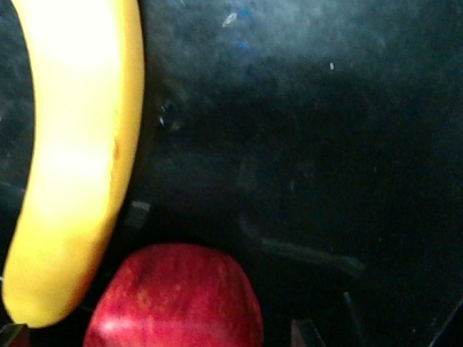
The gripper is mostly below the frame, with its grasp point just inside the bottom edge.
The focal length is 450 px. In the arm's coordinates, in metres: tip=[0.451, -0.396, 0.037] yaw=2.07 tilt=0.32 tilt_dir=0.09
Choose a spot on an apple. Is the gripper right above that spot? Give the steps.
Apple: pixel (171, 337)
Where the gripper would land: (163, 331)
Gap right in the picture ≈ 0.007 m
Gap up in the picture ≈ 0.015 m
Picture right, in the arm's axes = (cos(yaw), sin(yaw)) = (cos(2.07), sin(2.07)) = (-0.479, 0.878)
Picture up, in the arm's axes = (-sin(yaw), cos(yaw)) = (-0.878, -0.479)
Move = gap right * picture right + gap up * picture up = 0.007 * (-0.479, 0.878) + 0.015 * (-0.878, -0.479) = (-0.017, -0.001) m
Target = tip + move = (0.451, -0.396) + (-0.017, -0.001) = (0.434, -0.397) m
Distance to move = sqrt((-0.017)^2 + (-0.001)^2) = 0.017 m
Lined up (within 0.02 m)? 0.017 < 0.02, so yes
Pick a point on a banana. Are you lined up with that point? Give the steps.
Banana: pixel (80, 113)
Where the gripper would land: (163, 331)
Gap right in the picture ≈ -0.025 m
Gap up in the picture ≈ 0.081 m
Picture right, in the arm's axes = (cos(yaw), sin(yaw)) = (cos(2.07), sin(2.07)) = (-0.479, 0.878)
Picture up, in the arm's axes = (-sin(yaw), cos(yaw)) = (-0.878, -0.479)
Move = gap right * picture right + gap up * picture up = -0.025 * (-0.479, 0.878) + 0.081 * (-0.878, -0.479) = (-0.059, -0.061) m
Target = tip + move = (0.451, -0.396) + (-0.059, -0.061) = (0.392, -0.457) m
Distance to move = sqrt((-0.059)^2 + (-0.061)^2) = 0.085 m
Lined up (within 0.02 m)? 0.085 >= 0.02, so no
